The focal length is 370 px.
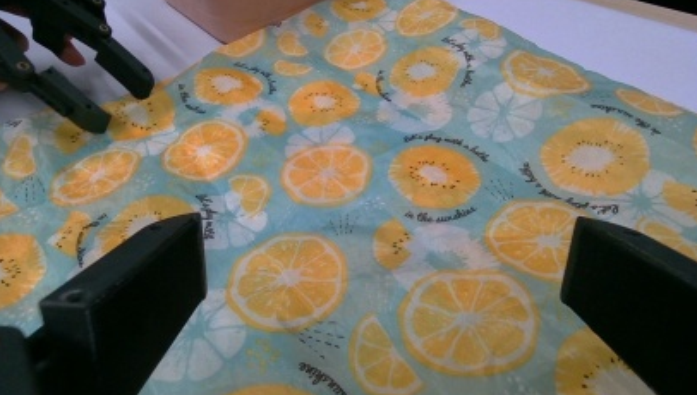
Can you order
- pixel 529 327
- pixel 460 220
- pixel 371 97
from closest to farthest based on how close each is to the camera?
pixel 529 327
pixel 460 220
pixel 371 97

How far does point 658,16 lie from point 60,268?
524mm

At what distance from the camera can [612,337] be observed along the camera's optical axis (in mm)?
81

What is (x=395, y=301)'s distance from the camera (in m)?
0.16

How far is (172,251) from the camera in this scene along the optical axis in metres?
0.08

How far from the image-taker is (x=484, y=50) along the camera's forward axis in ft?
0.86

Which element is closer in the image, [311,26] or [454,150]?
[454,150]

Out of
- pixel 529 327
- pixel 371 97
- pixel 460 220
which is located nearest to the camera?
pixel 529 327

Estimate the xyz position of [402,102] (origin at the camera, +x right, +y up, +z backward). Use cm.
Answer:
(3.6, 6.4, -25.0)

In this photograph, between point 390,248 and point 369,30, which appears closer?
point 390,248

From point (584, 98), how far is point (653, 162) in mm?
55

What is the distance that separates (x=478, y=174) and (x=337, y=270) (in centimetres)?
9.4

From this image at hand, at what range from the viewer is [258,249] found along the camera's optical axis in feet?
0.58

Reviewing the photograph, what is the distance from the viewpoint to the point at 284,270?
0.17 meters

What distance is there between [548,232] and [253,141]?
17.0 centimetres

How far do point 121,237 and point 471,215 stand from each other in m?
0.17

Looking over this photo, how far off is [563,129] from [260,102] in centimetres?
19.1

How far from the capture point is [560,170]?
0.20 metres

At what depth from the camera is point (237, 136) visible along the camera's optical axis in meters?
0.23

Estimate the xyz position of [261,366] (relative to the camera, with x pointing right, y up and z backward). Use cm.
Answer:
(-3.3, -6.4, -14.0)

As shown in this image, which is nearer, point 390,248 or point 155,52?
point 390,248

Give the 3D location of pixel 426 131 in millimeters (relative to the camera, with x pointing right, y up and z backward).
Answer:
(48, 41, -229)

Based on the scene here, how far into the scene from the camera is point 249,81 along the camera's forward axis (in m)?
0.27
